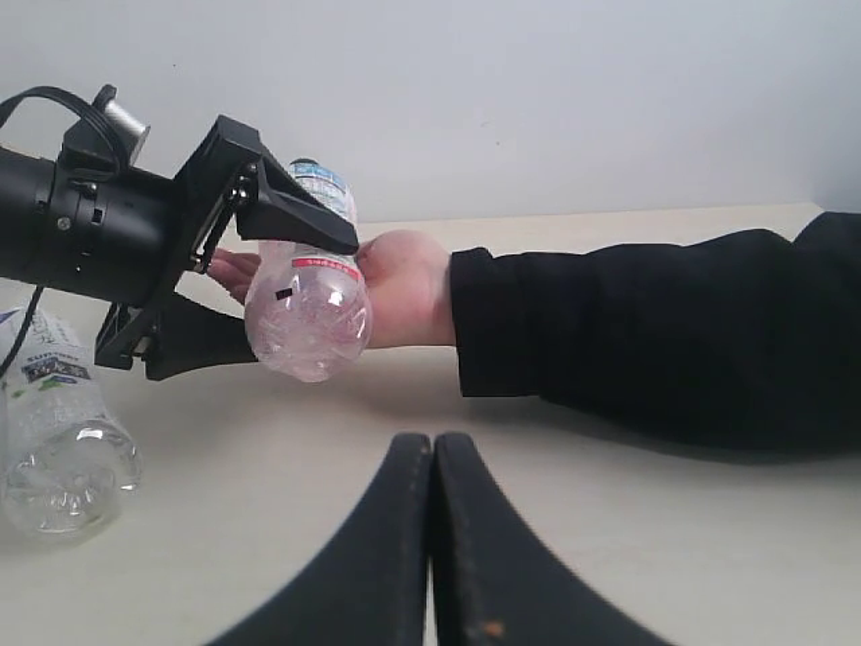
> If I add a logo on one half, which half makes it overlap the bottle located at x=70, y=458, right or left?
left
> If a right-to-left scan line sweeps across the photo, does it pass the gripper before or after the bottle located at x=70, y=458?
before
